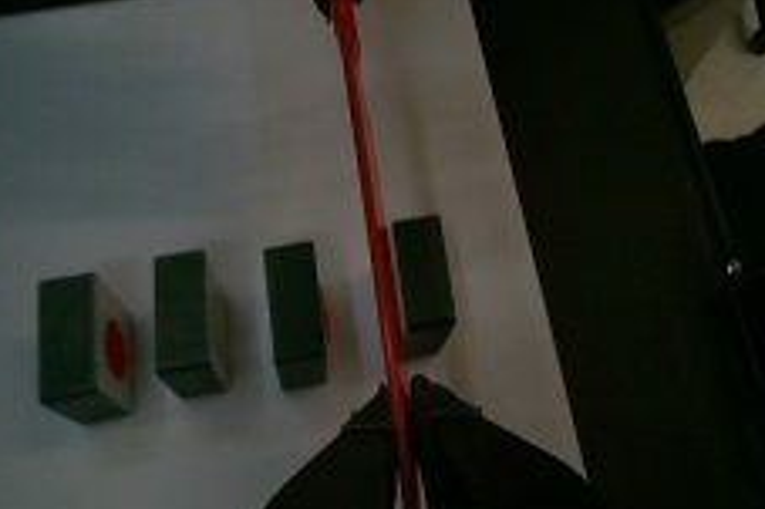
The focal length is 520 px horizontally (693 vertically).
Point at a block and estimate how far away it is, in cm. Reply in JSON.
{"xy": [82, 332], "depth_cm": 18.7}
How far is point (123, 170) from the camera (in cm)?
24.6
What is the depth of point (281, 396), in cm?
22.1
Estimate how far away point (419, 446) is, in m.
0.125
